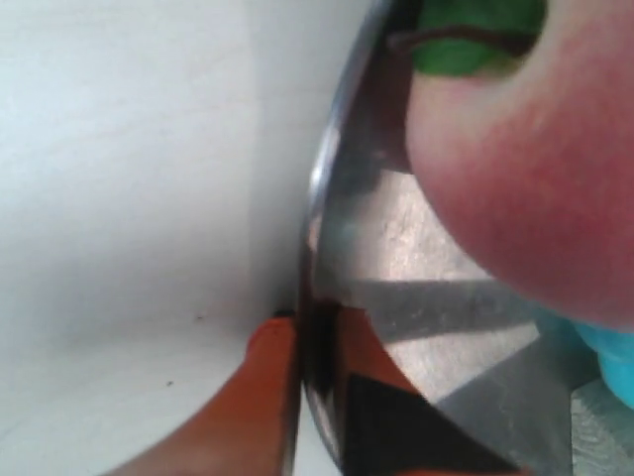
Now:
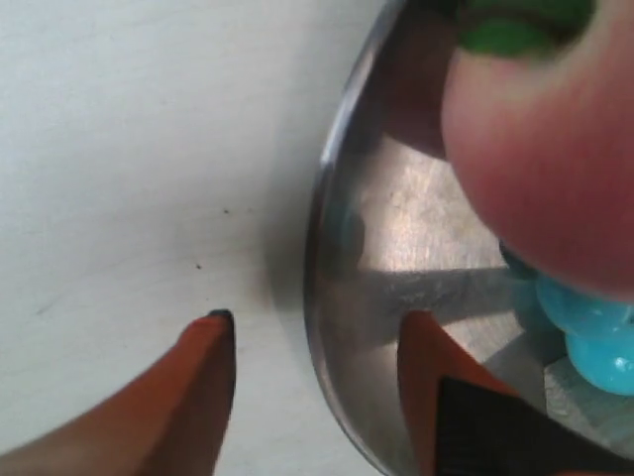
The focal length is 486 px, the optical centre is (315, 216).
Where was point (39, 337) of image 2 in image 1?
out of view
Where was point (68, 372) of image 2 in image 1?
out of view
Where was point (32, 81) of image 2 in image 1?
out of view
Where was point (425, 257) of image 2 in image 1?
moved
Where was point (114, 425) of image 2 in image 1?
on the gripper
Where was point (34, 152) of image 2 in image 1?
out of view
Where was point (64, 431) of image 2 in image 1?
on the gripper
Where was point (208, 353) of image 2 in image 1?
on the gripper
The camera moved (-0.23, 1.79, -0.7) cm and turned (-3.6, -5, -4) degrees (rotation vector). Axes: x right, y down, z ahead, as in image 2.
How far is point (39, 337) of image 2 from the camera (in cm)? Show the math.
Match in image 1: out of view, so can't triangulate
Depth by eye ~ 12.8 cm
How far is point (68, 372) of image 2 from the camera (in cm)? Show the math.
Match in image 1: out of view, so can't triangulate
Depth by eye ~ 13.5 cm
